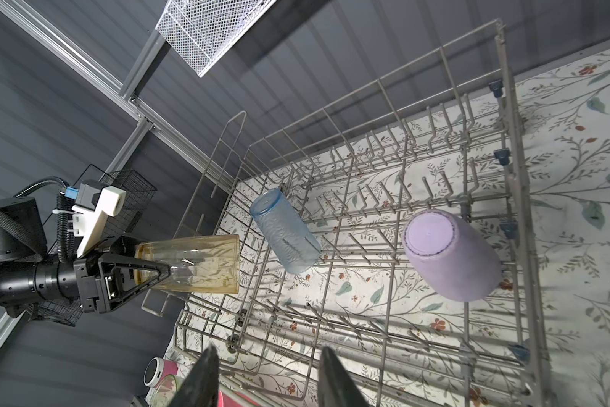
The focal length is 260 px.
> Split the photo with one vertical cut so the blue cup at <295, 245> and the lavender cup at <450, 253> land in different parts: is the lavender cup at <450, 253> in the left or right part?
right
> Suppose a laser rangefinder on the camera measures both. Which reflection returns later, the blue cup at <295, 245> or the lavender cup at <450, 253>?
the blue cup
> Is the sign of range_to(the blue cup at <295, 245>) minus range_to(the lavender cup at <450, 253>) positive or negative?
positive
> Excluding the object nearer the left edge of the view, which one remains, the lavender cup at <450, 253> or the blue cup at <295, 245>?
the lavender cup
